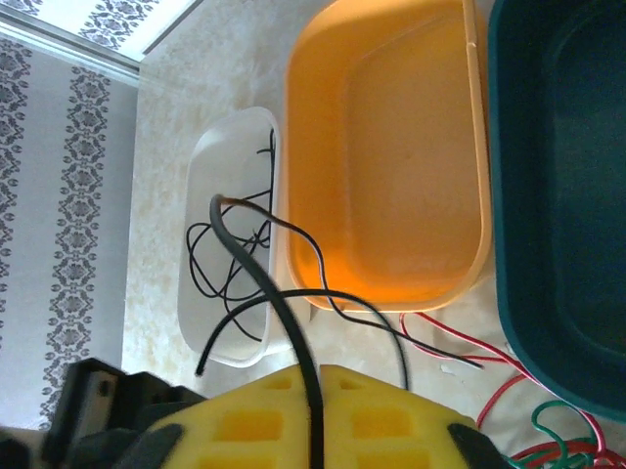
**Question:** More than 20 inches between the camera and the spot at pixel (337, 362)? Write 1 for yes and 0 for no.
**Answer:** 0

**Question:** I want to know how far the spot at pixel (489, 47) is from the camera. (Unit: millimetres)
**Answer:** Approximately 213 millimetres.

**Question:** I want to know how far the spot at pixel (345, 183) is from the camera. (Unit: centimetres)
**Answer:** About 35.5 centimetres from the camera.

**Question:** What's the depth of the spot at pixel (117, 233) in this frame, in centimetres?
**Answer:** 76.7 centimetres or so.

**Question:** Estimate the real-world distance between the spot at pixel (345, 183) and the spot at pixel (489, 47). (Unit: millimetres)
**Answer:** Close to 167 millimetres.

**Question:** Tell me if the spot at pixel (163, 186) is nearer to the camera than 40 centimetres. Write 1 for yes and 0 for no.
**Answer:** 0

